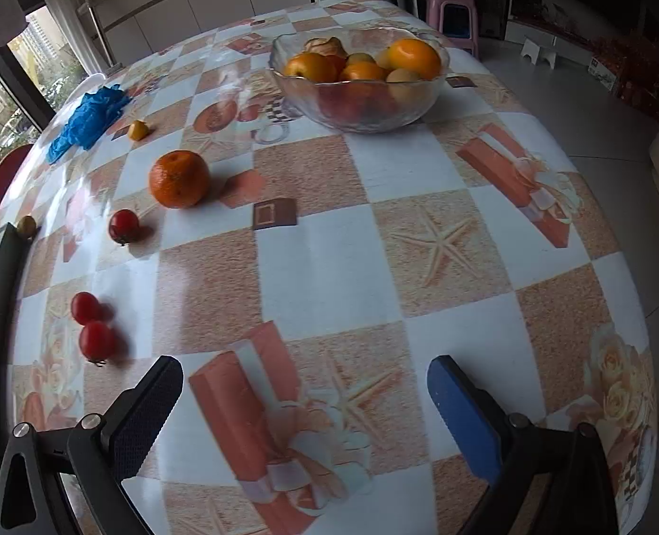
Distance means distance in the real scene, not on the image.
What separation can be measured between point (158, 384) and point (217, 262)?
0.261 feet

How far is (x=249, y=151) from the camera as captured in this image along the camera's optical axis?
186mm

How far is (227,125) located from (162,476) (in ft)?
0.80

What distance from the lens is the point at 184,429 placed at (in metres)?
0.11

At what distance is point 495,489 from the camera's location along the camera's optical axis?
0.04 m

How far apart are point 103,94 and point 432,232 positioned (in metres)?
0.46

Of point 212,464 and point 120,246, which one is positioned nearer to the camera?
point 212,464

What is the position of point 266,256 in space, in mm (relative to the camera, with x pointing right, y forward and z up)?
(-32, 148, 6)

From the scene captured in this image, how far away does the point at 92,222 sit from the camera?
0.18 meters

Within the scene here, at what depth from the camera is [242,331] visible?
13.1cm

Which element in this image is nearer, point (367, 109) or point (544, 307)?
point (544, 307)

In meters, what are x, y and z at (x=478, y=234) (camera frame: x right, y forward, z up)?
(0.080, 0.142, 0.018)

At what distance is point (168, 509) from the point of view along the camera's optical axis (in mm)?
90

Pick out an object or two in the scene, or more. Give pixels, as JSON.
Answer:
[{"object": "glass bowl", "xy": [359, 90]}]

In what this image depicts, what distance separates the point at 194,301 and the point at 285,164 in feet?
0.33

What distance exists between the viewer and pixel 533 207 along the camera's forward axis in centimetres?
14.3

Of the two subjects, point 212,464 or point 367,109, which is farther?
point 367,109

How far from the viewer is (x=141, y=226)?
0.17 metres
